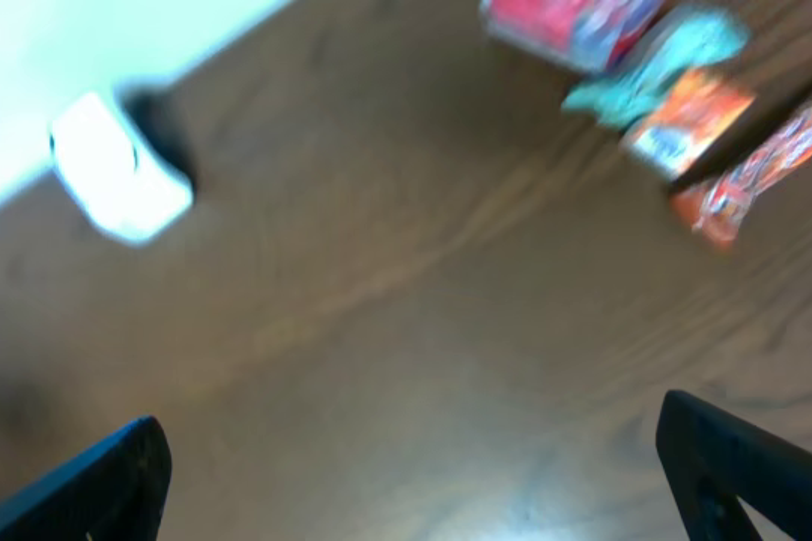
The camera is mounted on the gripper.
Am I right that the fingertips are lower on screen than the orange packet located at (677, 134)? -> Yes.
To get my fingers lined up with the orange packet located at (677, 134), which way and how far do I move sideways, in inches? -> 8.3in right, roughly.
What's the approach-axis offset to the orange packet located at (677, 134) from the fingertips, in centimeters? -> 30.6cm forward.
